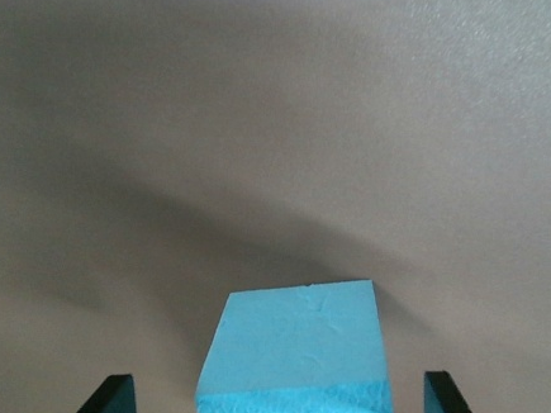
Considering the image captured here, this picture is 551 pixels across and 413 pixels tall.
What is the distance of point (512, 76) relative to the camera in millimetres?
161

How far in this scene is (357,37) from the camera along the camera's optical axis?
0.162 m

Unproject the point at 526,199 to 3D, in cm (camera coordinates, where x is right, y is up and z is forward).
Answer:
(9.3, 0.3, 17.5)

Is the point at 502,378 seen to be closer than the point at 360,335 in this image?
No

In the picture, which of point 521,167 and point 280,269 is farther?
point 280,269

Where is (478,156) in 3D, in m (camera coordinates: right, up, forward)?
(0.073, 0.018, 0.172)

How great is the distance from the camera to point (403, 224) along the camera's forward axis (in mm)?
184

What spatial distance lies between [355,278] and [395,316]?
24 mm

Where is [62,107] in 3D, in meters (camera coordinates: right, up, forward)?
(-0.076, 0.036, 0.181)

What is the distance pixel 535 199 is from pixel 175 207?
135 mm

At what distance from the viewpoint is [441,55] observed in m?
0.161

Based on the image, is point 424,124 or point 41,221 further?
point 41,221

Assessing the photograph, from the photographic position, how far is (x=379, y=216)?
0.184 m

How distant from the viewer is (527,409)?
0.208 meters

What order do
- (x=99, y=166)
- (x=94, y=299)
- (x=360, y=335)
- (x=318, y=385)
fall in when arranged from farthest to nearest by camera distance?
(x=94, y=299) → (x=99, y=166) → (x=360, y=335) → (x=318, y=385)

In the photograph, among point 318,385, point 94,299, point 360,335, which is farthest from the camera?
point 94,299

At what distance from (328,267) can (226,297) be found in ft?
0.144

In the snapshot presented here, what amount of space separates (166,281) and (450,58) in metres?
0.137

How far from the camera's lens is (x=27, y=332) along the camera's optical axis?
21.8cm

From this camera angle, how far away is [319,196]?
183mm

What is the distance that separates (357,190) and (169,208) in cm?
7.2

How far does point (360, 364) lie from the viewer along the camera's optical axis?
5.66 inches

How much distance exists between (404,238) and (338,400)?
7.2 centimetres
